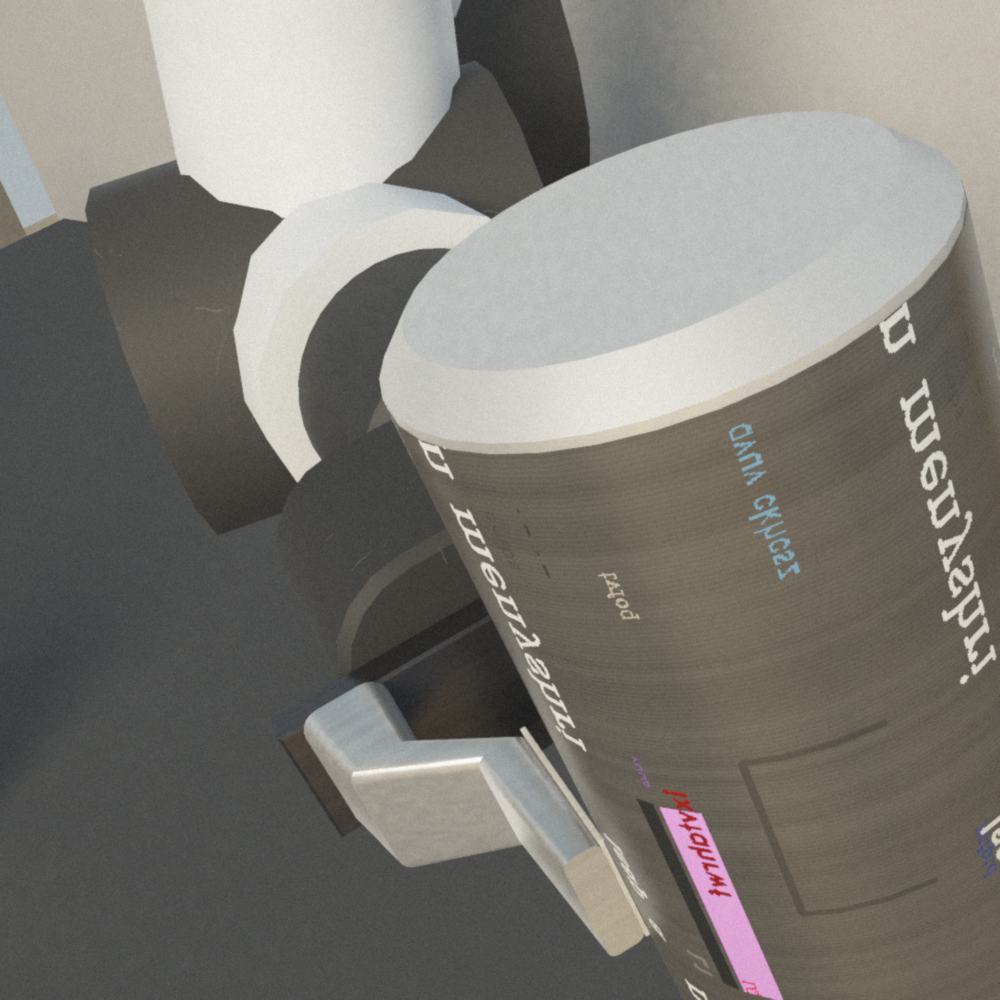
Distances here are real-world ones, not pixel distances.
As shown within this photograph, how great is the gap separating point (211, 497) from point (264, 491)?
13 mm

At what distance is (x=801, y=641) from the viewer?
0.335 ft

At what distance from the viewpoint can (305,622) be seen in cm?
51.0

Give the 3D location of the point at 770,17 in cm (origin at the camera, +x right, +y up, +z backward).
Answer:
(10.9, 19.5, -51.9)

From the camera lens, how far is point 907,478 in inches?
3.88

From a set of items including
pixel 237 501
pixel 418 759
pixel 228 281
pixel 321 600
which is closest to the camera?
pixel 418 759

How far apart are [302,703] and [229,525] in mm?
155

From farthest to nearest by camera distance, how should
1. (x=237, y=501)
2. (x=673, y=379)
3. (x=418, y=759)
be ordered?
(x=237, y=501)
(x=418, y=759)
(x=673, y=379)

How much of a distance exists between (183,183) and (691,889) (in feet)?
0.754

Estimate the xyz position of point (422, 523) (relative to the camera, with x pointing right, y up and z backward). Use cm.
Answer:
(-1.1, -0.3, -18.0)

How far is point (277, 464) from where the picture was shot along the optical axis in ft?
1.005

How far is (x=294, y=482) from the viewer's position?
0.315m

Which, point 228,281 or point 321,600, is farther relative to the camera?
point 228,281

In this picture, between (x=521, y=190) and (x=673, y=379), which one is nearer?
(x=673, y=379)

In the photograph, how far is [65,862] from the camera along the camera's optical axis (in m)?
0.428

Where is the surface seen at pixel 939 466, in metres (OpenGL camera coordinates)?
(0.034, 0.003, -0.100)

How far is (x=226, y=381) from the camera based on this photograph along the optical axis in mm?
292

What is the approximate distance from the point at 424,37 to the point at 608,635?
22.2 cm

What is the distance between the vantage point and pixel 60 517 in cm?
64.8

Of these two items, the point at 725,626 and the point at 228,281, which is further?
the point at 228,281

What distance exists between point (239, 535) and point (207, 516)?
0.895 ft

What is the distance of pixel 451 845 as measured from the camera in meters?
0.165

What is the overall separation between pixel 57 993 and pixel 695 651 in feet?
1.116
